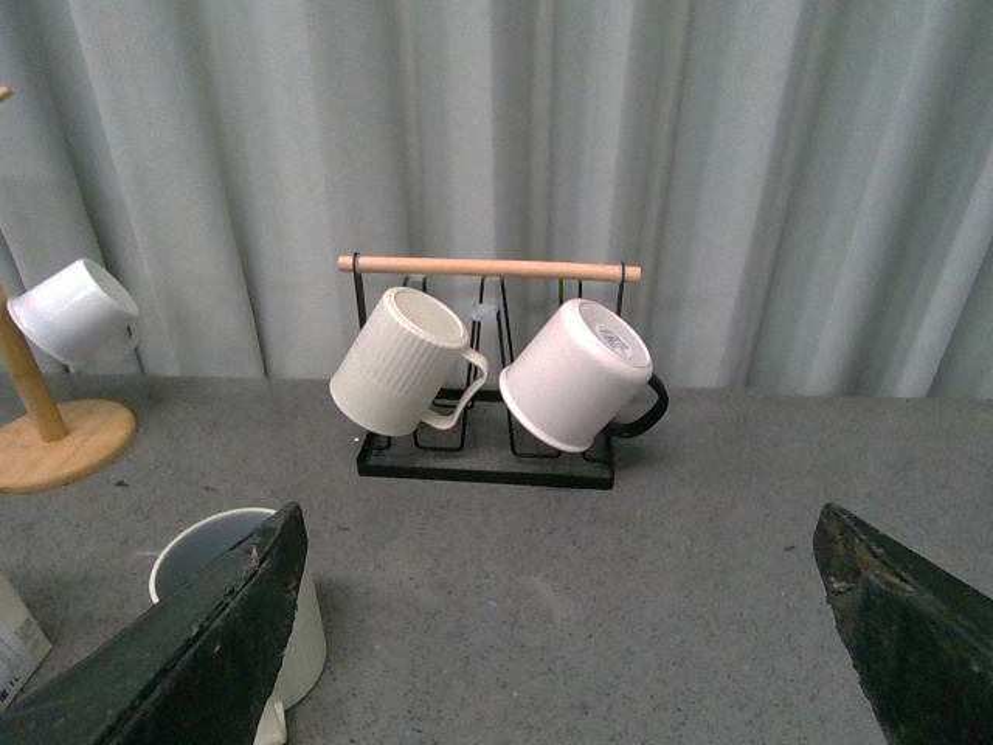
Input: In this image, how far are the gripper's fingertips from the cup located at [401, 357]? In cm, please. Answer in a sentence.
Output: Measured from the fingertips, the cup located at [401, 357] is 37.4 centimeters away.
